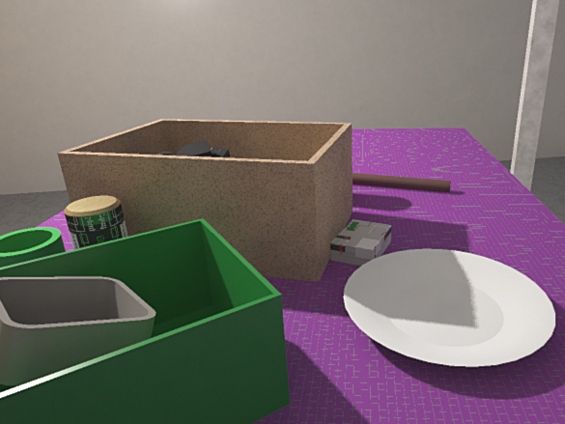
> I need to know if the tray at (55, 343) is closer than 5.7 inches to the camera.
No
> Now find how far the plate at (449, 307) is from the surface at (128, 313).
Roughly 14.1 inches in a straight line.
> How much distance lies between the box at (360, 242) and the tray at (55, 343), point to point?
16.3 inches
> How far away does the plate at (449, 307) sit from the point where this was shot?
Maybe 20.5 inches.
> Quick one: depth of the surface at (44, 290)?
The surface at (44, 290) sits about 16.9 inches away.
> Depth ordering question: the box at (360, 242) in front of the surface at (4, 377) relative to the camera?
No
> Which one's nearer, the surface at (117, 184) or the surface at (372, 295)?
Going with the surface at (372, 295).
